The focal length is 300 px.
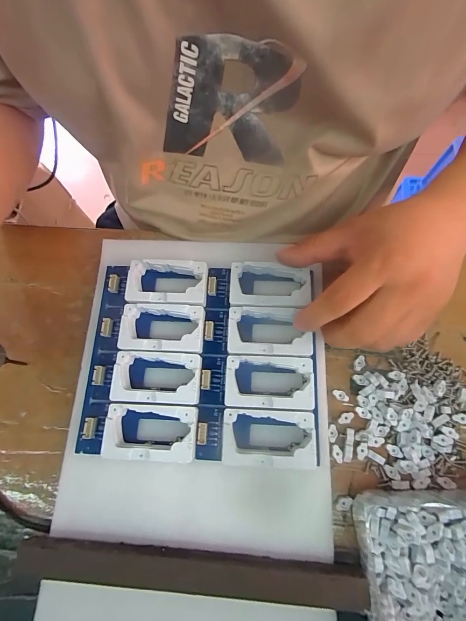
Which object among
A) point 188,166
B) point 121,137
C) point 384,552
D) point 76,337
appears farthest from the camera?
point 76,337

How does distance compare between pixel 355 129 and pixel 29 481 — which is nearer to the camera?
pixel 355 129

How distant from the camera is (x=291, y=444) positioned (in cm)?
23.7

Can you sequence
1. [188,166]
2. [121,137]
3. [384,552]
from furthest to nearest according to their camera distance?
1. [188,166]
2. [121,137]
3. [384,552]

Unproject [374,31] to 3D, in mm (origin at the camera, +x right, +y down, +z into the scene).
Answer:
(73, -144, 156)

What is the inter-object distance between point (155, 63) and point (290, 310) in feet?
0.626

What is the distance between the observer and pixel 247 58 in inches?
7.59

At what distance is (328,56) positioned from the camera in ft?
0.541

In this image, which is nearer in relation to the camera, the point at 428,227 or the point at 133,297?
the point at 428,227

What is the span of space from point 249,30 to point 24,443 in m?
0.340

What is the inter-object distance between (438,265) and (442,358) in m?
0.094

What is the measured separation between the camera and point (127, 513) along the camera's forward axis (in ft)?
0.785

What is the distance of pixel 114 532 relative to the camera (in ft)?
0.778

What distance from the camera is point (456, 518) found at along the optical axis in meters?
0.198

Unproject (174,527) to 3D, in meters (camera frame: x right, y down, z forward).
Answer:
(-0.046, 0.170, 0.238)

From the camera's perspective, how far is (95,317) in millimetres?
274

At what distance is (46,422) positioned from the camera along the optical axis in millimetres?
262

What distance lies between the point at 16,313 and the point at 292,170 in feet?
0.945

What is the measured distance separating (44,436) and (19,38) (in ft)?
0.944

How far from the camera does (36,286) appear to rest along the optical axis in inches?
11.94

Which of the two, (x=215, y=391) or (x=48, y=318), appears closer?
(x=215, y=391)

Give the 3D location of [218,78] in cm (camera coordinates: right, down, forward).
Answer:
(-1.0, -15.7, 20.5)

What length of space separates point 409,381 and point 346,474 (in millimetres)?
92
